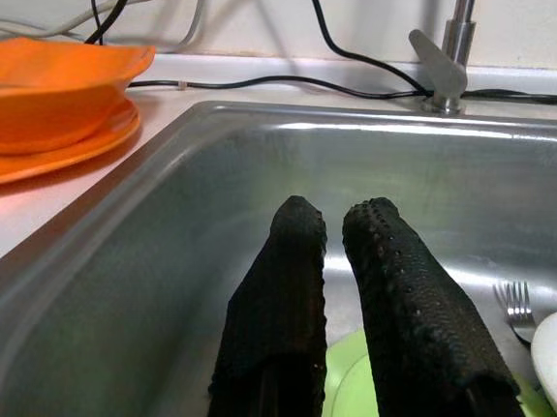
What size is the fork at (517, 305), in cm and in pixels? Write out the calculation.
Real size ≈ 6.1 cm
Edges: (513, 281), (525, 341)
Size in the image = √((525 − 513)² + (341 − 281)²) = 61 px
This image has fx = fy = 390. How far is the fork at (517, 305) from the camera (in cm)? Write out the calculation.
Depth = focal length × real size / size in the image = 390 × 6.1 / 61 = 39.0 cm
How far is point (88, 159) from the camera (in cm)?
28.8
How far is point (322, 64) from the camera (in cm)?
44.8
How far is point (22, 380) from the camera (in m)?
0.148
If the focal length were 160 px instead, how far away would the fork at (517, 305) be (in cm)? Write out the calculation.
Depth = focal length × real size / size in the image = 160 × 6.1 / 61 = 16.0 cm
